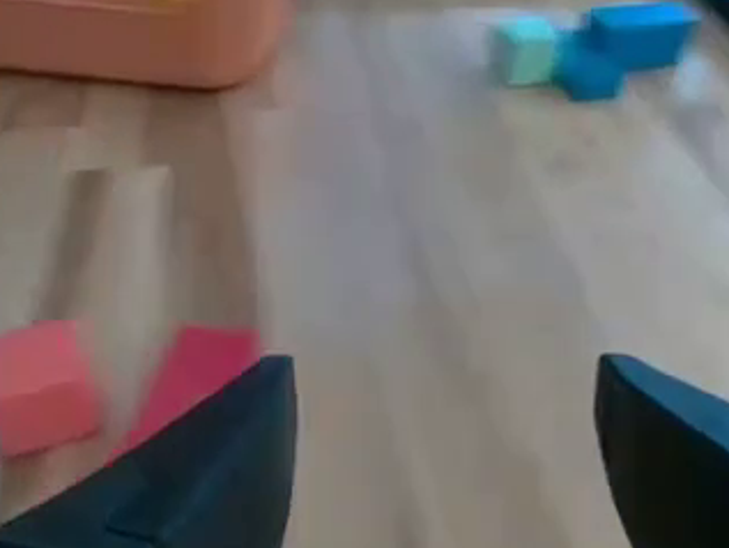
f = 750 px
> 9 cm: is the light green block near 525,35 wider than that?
no
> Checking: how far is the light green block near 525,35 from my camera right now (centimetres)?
42 cm
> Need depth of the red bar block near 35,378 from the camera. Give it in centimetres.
23 cm
